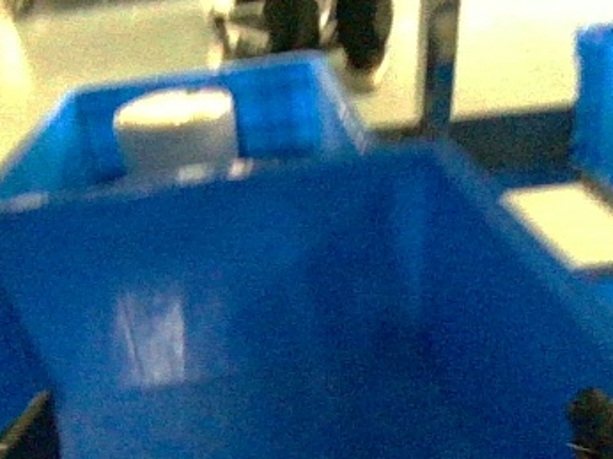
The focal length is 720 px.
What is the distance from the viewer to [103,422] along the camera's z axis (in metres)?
0.513

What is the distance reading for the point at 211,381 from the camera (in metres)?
0.544

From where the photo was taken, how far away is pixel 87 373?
1.757 ft

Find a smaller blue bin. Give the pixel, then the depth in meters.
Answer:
(284, 105), 0.919 meters

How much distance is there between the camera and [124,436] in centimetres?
49.9

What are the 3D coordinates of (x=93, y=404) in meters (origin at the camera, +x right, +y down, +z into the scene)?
(-0.164, 0.135, 0.531)

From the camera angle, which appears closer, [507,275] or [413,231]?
[507,275]

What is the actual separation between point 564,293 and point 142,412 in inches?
12.63

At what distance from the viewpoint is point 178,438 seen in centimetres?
49.4

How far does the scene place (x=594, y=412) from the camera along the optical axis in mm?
97

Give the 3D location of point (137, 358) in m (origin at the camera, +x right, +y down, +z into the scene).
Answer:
(-0.130, 0.100, 0.536)

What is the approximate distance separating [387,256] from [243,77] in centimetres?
44.1

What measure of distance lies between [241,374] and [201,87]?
1.531 feet

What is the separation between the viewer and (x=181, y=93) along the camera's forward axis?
34.62 inches

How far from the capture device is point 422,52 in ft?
2.931

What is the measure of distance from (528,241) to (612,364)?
0.096 meters
